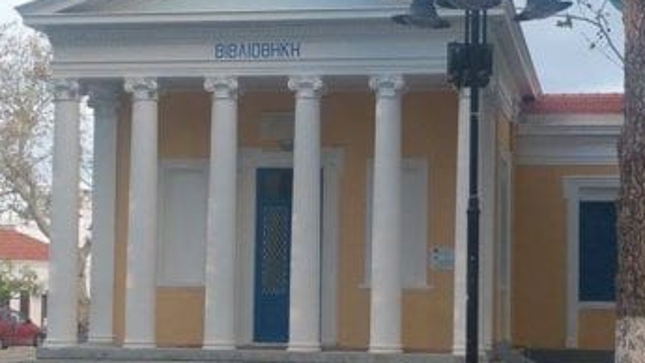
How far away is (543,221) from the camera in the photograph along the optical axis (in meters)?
29.2

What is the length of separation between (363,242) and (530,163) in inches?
228

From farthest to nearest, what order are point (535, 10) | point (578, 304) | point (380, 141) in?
point (578, 304)
point (380, 141)
point (535, 10)

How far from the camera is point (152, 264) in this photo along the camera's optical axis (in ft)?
78.7

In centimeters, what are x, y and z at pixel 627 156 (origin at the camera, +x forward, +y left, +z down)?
(1416, -333, -28)

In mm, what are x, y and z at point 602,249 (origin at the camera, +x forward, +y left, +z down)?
(28928, -6270, 1523)

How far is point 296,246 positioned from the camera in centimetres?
2311

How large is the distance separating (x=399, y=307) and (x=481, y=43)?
10.7 meters

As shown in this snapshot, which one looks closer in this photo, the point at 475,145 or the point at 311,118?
the point at 475,145

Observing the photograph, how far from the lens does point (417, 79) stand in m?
23.7

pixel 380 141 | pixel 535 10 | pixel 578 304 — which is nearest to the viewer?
pixel 535 10

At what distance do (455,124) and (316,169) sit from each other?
3203 millimetres

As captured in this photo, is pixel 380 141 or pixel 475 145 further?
pixel 380 141

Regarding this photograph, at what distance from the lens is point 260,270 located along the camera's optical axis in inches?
1014

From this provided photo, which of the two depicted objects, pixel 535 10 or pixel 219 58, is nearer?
pixel 535 10

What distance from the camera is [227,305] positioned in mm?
23217

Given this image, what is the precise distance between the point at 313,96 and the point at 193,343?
18.8ft

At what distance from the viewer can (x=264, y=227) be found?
25850 mm

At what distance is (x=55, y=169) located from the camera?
24.3 m

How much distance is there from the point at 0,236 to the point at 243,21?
5798 cm

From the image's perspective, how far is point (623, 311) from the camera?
45.9 ft

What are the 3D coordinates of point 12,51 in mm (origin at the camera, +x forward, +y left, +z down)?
(39850, 9364, -3917)

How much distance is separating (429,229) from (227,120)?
177 inches
